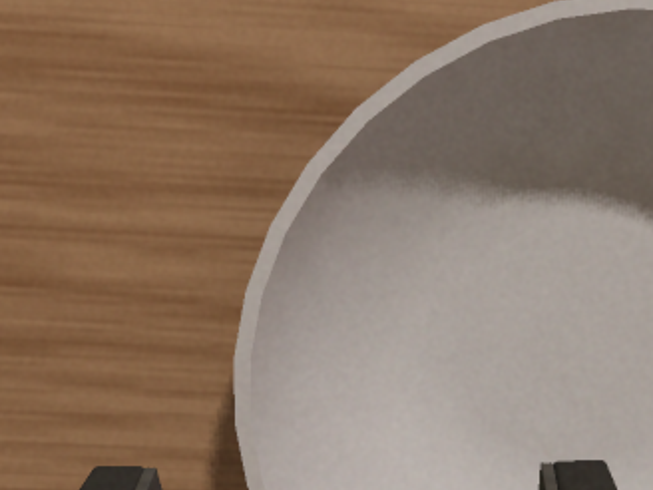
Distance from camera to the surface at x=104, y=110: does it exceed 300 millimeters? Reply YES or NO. NO
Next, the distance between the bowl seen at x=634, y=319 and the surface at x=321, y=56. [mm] roughly 93 millimeters
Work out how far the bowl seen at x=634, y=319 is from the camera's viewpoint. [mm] It's about 168 millimeters away.
